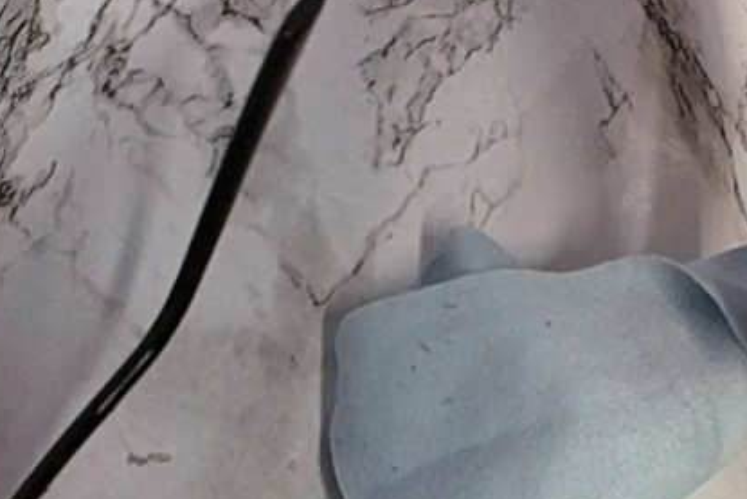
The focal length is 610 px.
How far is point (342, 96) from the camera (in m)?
0.123
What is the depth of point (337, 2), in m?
0.128
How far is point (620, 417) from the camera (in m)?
0.096
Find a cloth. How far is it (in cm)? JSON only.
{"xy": [564, 417], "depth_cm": 9.6}
